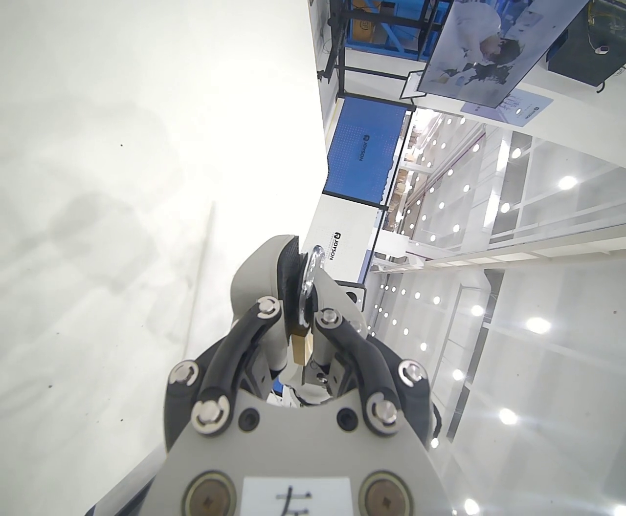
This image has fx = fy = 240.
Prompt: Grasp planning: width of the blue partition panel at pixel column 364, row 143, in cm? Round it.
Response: 87

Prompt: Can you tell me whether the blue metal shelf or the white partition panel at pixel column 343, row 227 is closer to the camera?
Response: blue metal shelf

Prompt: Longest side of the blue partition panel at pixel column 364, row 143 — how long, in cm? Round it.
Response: 138

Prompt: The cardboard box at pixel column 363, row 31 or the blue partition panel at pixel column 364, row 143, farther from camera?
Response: blue partition panel

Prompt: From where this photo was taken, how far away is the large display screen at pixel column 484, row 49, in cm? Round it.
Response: 164

